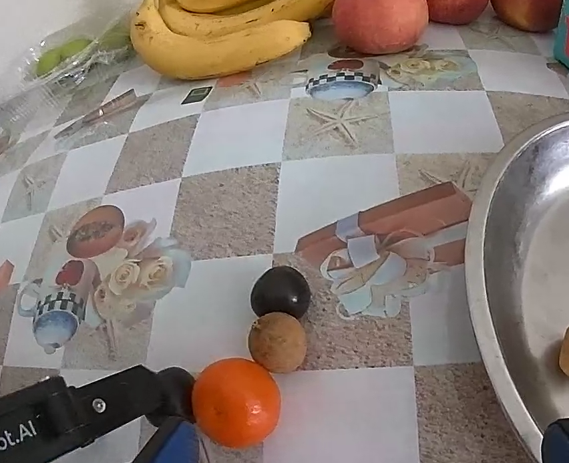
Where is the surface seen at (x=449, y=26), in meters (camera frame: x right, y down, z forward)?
(0.133, -0.188, 0.311)

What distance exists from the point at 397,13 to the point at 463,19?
8.9cm

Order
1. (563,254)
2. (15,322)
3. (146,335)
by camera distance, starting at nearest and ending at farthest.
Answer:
(563,254) < (146,335) < (15,322)

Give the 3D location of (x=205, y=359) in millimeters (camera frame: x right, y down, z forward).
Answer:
(-40, 60, 189)

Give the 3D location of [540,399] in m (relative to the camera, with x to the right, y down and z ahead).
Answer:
(0.104, 0.067, 0.133)

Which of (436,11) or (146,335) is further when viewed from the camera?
(436,11)

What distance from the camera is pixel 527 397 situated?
0.405 ft

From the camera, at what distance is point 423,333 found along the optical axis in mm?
169

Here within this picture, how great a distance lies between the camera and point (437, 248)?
19.0 cm

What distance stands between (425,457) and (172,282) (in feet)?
0.510

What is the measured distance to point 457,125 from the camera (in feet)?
0.763

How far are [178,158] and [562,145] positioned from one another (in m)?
0.236

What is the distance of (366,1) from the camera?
0.849 ft

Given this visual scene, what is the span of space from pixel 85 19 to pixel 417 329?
50.6cm

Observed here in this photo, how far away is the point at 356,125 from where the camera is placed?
0.816 ft

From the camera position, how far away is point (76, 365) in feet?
0.684

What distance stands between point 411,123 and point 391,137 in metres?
0.018

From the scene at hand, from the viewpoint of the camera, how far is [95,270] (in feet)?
0.795

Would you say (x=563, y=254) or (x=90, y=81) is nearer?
(x=563, y=254)

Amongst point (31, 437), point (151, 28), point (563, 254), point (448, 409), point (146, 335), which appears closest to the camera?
point (31, 437)

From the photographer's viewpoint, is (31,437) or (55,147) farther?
(55,147)

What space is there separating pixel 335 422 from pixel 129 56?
1.400 feet

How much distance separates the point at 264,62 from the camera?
12.12 inches
